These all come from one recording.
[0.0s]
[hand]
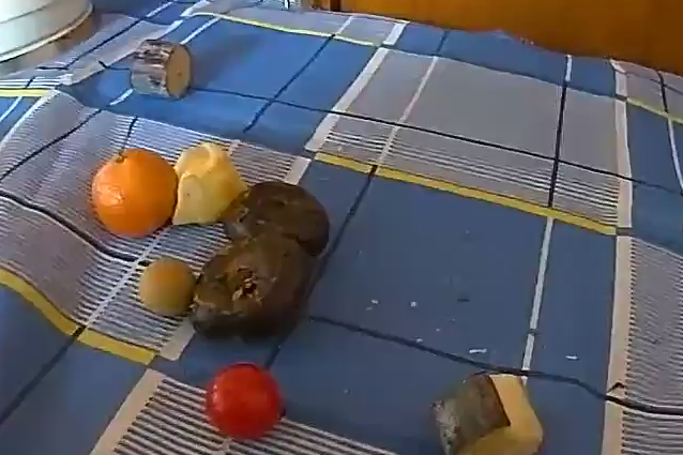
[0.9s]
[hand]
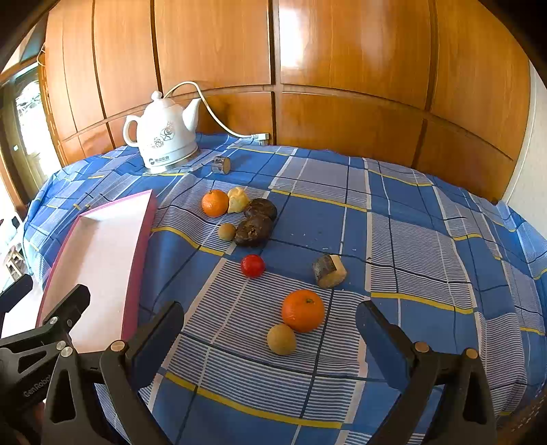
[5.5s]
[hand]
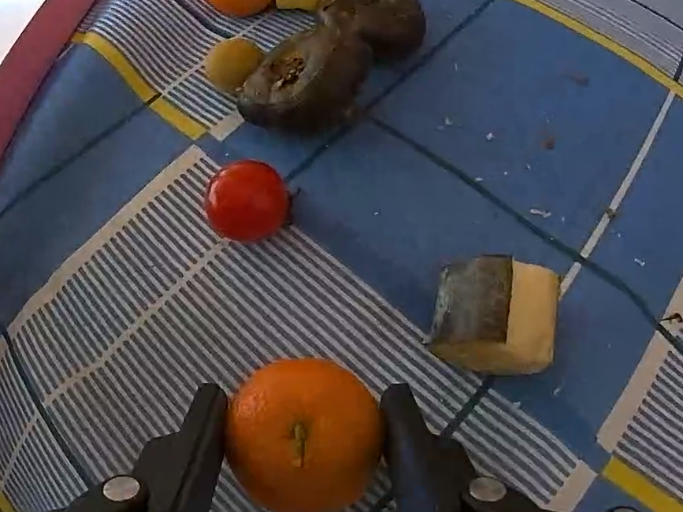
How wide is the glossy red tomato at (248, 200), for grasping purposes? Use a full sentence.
The estimated width of the glossy red tomato at (248, 200) is 0.026 meters.
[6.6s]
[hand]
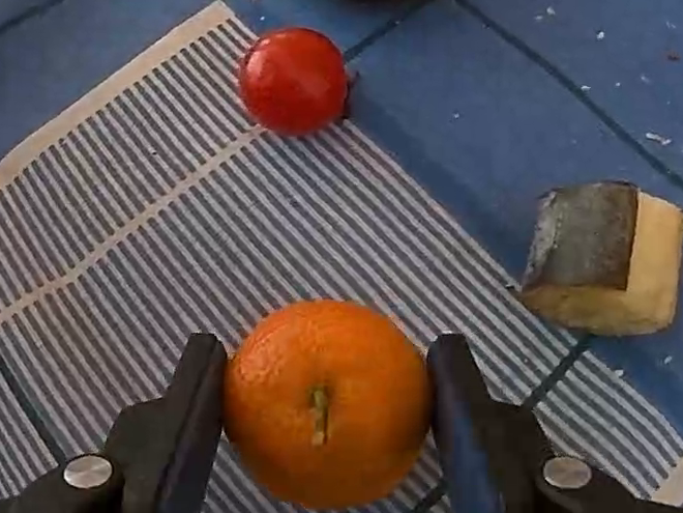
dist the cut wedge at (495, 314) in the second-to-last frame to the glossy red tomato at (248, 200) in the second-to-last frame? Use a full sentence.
The cut wedge at (495, 314) in the second-to-last frame and the glossy red tomato at (248, 200) in the second-to-last frame are 0.078 meters apart.
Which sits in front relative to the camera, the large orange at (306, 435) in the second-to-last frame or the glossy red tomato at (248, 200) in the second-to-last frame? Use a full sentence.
Comparing the large orange at (306, 435) in the second-to-last frame and the glossy red tomato at (248, 200) in the second-to-last frame, the smaller distance from the camera belongs to the large orange.
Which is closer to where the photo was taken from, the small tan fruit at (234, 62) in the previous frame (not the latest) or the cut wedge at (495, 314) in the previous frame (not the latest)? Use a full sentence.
When the small tan fruit at (234, 62) in the previous frame (not the latest) and the cut wedge at (495, 314) in the previous frame (not the latest) are compared by distance to the camera, the closer is the cut wedge.
